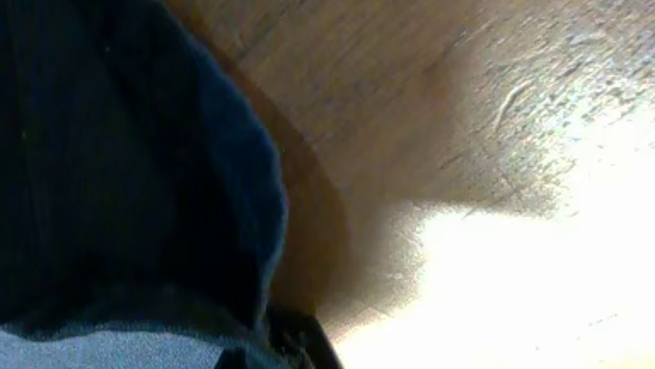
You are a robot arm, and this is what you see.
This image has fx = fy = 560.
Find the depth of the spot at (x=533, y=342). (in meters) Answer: 0.10m
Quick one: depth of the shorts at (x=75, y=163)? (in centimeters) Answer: 8cm
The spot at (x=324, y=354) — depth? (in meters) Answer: 0.08m
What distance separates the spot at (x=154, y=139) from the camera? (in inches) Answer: 3in
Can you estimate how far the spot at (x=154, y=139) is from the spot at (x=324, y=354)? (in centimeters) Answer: 4cm
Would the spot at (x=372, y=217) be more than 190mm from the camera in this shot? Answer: No
